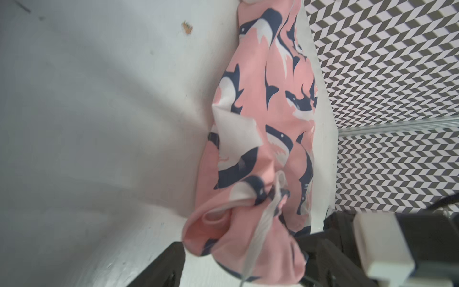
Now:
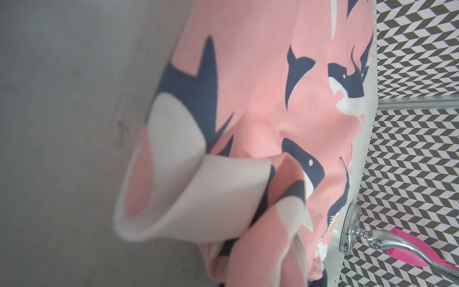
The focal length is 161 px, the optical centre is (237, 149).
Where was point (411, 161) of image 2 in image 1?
[370, 174]
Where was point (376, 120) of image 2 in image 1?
[340, 144]
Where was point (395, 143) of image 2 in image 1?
[356, 160]
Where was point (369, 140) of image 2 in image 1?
[337, 160]
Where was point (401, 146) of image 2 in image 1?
[361, 162]
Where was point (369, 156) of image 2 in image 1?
[339, 173]
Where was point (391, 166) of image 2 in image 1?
[356, 179]
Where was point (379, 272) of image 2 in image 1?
hidden
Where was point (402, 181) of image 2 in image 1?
[367, 191]
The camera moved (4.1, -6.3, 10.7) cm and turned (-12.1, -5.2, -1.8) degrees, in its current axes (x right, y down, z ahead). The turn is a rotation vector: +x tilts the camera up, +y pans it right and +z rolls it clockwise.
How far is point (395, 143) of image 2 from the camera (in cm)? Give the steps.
In image 1: (356, 160)
Lens distortion: small
Without the rotation = (356, 160) rotated by (12.1, 5.2, 1.8) degrees = (381, 130)
Disparity in x = 381 - 395 = -14 px
Pixels from centre = 381 - 237 = 144 px
Depth = (focal length * move right - pixels from centre * move ahead) / disparity = (161 * 4.1 - 144 * 10.7) / (-14) = (660.1 - 1540.8) / (-14) = -880.7 / (-14) = 62.9 cm
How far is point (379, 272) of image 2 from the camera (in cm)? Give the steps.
In image 1: hidden, so can't triangulate
Depth by eye: about 54.6 cm
